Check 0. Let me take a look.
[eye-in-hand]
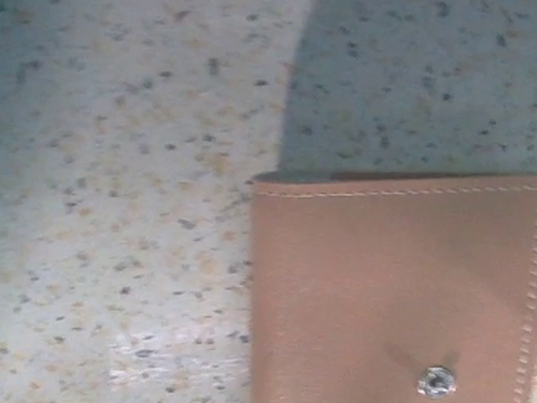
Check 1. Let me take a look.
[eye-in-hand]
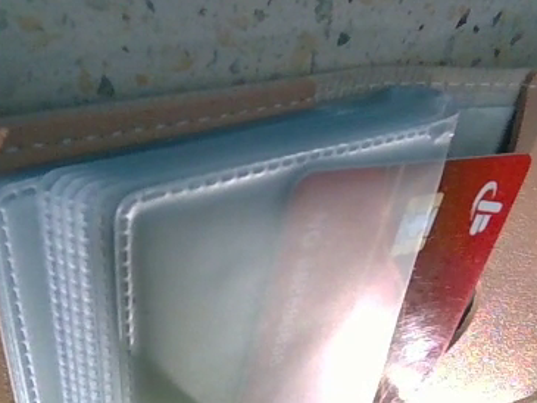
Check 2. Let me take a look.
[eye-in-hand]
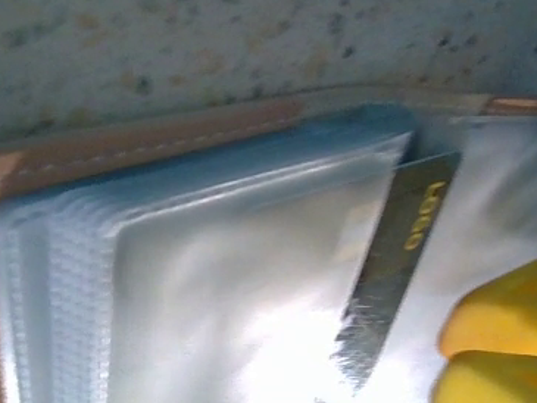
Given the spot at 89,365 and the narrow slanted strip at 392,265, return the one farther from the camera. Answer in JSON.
{"value": "narrow slanted strip at 392,265"}
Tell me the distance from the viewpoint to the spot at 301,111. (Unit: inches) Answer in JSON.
{"value_in": 3.5}
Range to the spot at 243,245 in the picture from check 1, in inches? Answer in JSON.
{"value_in": 2.8}
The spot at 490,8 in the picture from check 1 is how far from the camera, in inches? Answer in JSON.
{"value_in": 4.1}
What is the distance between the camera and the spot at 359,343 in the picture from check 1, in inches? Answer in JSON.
{"value_in": 3.8}
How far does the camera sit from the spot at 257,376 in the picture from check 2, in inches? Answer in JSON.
{"value_in": 4.1}
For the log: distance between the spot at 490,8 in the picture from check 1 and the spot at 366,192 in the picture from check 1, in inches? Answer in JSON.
{"value_in": 1.8}
